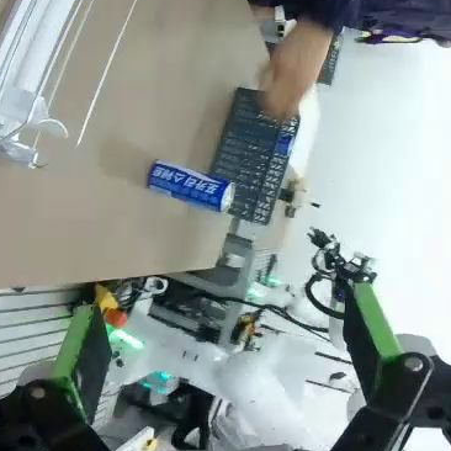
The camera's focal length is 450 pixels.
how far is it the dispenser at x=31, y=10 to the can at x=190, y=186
Roughly 403 millimetres in a straight line.
